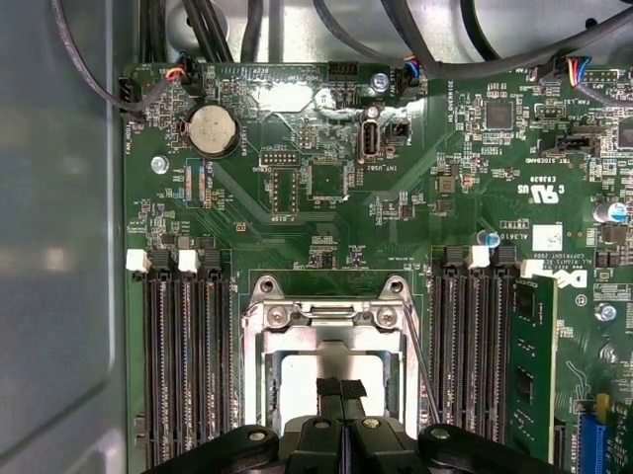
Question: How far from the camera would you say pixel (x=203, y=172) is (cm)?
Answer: 16.8

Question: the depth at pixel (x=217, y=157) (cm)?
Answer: 16.6

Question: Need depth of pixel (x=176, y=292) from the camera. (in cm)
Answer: 16.5

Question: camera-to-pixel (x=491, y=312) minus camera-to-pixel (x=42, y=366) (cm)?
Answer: 4.3

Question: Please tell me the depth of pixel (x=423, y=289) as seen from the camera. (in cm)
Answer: 17.0

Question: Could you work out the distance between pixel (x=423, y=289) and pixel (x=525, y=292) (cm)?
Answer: 4.0

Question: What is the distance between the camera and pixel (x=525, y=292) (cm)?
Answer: 15.4

